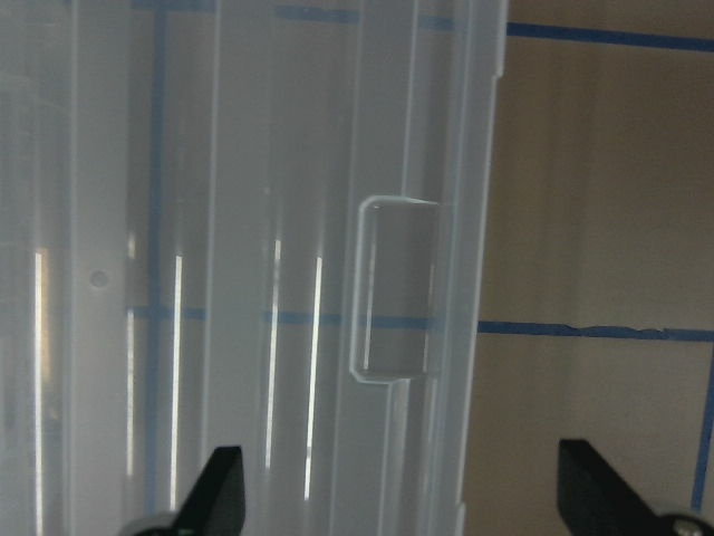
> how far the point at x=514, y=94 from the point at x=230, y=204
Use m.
0.244 meters
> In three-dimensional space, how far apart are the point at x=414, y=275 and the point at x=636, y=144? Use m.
0.211 meters
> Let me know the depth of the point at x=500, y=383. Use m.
0.438 meters
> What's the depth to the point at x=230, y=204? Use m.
0.411 meters
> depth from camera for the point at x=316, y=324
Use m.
0.425 meters
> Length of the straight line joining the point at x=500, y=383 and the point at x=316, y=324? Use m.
0.164 meters
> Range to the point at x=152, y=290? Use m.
0.415 meters
